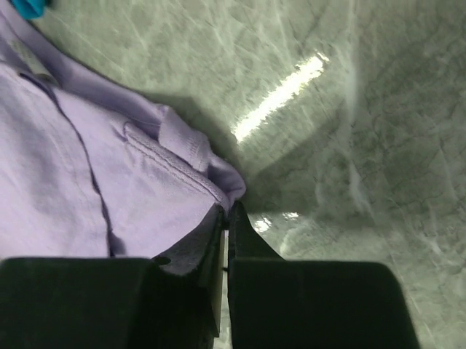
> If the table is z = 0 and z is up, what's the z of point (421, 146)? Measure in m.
0.000
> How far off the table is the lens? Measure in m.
0.102
